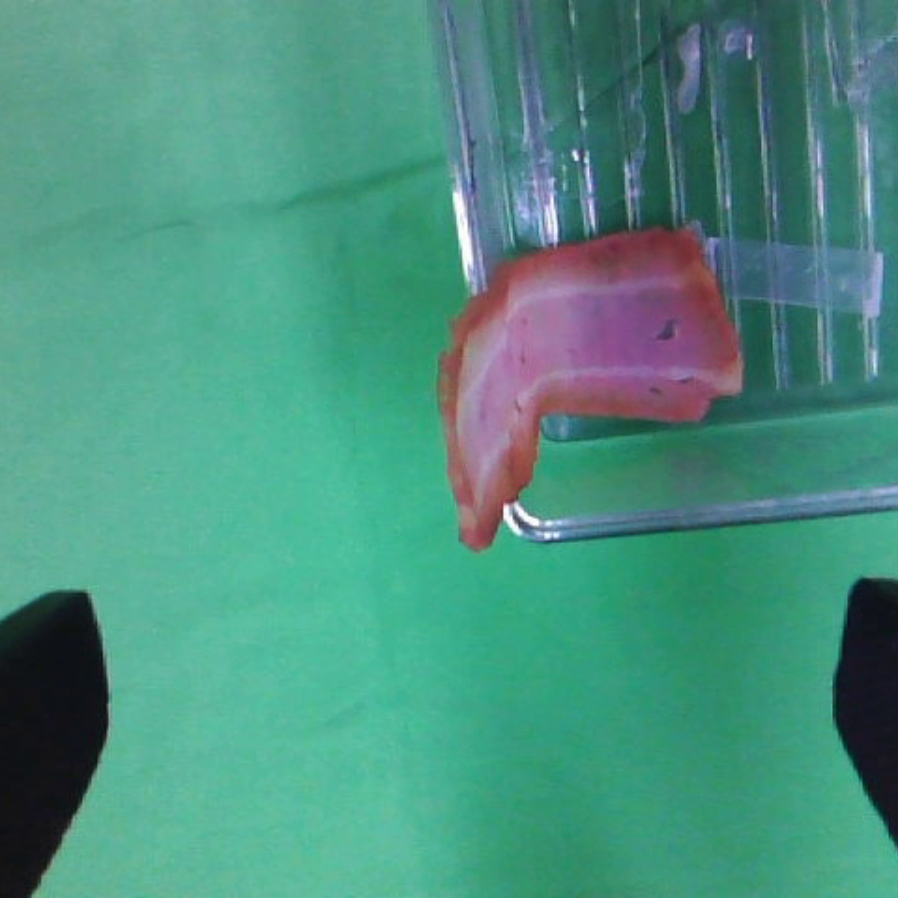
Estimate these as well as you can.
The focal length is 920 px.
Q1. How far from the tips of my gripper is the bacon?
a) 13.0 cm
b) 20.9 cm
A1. a

